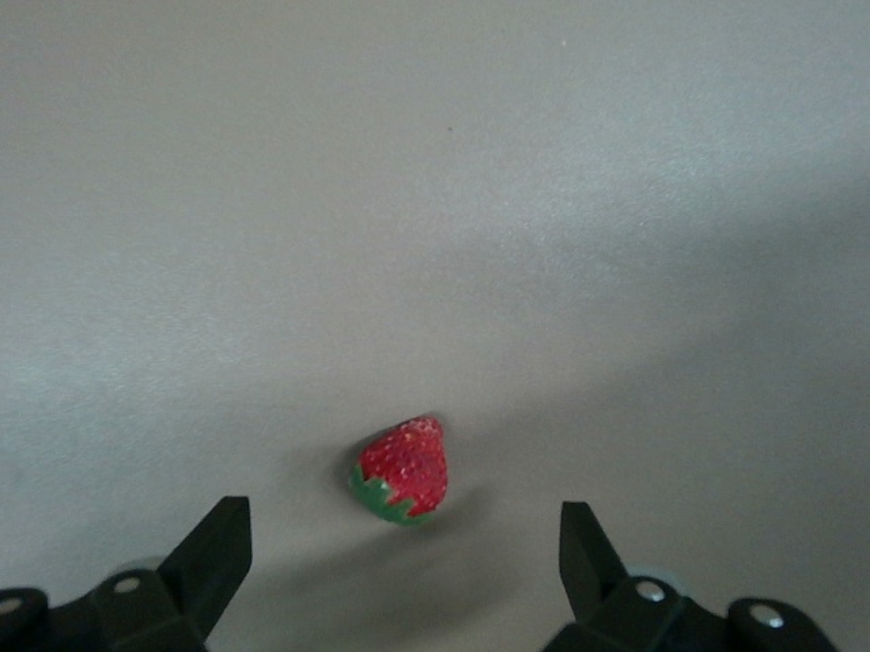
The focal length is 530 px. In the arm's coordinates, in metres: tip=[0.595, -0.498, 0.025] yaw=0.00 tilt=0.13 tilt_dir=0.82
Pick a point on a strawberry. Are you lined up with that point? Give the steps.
Strawberry: pixel (400, 472)
Going straight down, the gripper lands at: (405, 523)
Offset right in the picture: about -0.002 m
Offset up in the picture: about 0.017 m
Picture right, in the arm's axes = (cos(yaw), sin(yaw)) = (cos(0.00), sin(0.00)) = (1.000, 0.000)
Picture up, in the arm's axes = (-sin(yaw), cos(yaw)) = (0.000, 1.000)
Move = offset right * picture right + offset up * picture up = -0.002 * (1.000, 0.000) + 0.017 * (0.000, 1.000) = (-0.002, 0.017) m
New position = tip + move = (0.595, -0.498) + (-0.002, 0.017) = (0.593, -0.481) m
Length of the move = sqrt((-0.002)^2 + 0.017^2) = 0.017 m
Lined up (within 0.02 m)? 0.017 < 0.02, so yes
